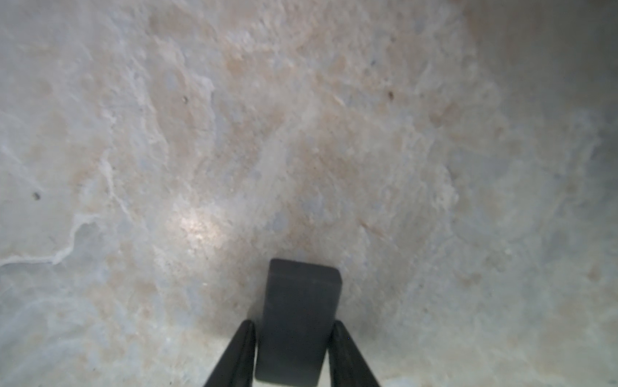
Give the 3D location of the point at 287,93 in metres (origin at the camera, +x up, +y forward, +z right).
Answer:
(0.028, 0.073, -0.007)

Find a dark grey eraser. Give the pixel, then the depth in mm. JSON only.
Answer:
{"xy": [302, 291], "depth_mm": 81}

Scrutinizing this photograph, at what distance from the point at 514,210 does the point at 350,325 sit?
0.068 m

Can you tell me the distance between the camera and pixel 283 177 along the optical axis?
0.079 metres

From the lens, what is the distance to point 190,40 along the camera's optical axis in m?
0.067

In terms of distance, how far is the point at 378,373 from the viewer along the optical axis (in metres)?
0.104

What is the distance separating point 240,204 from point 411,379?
3.90 inches

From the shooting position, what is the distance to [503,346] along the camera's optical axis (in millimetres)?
102

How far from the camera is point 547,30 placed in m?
0.072

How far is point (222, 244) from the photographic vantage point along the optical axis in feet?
0.277

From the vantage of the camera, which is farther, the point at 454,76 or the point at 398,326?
the point at 398,326

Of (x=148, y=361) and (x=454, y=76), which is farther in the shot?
(x=148, y=361)

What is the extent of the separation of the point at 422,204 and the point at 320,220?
34 mm

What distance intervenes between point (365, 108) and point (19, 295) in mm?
142

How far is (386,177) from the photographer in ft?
0.266

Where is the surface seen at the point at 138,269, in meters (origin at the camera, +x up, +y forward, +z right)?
(-0.026, 0.086, -0.063)

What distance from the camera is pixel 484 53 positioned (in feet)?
0.239
